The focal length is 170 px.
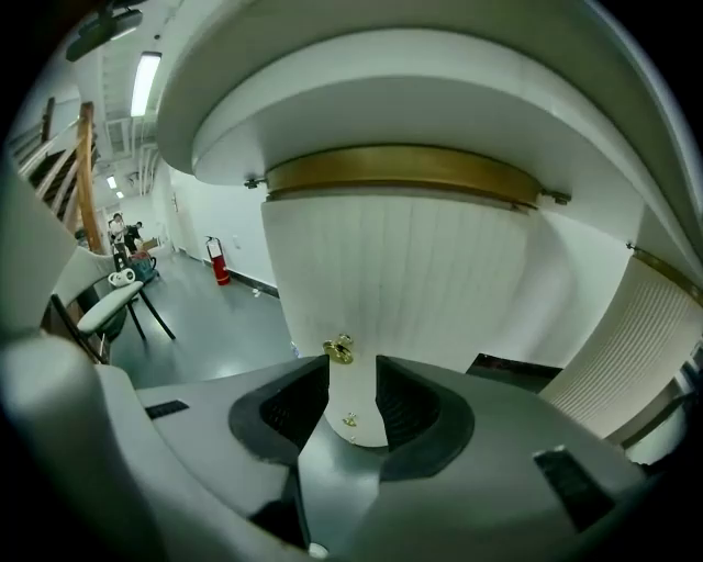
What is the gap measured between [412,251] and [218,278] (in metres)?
1.858

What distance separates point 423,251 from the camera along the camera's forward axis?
0.075 meters

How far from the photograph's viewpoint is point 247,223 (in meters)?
1.038

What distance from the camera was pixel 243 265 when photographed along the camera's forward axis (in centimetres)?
132.1

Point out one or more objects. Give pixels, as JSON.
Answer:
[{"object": "chair", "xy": [111, 307]}, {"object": "small brass knob", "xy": [338, 349]}]

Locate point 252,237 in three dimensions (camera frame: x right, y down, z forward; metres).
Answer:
(-0.710, -0.289, 1.077)

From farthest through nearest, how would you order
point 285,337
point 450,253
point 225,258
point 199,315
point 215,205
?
point 225,258, point 215,205, point 199,315, point 285,337, point 450,253

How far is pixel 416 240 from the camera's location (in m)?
0.073

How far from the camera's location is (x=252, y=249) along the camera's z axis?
3.757 ft

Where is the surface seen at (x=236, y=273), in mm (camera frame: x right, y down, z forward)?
(-1123, -39, 1449)

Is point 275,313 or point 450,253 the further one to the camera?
point 275,313

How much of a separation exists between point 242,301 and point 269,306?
0.925 feet

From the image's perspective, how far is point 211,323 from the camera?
938 millimetres

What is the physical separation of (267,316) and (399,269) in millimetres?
1149

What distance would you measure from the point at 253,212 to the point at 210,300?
2.909ft

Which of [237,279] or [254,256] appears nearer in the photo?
[254,256]

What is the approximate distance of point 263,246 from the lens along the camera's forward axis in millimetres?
1056

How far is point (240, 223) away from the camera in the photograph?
1.087m
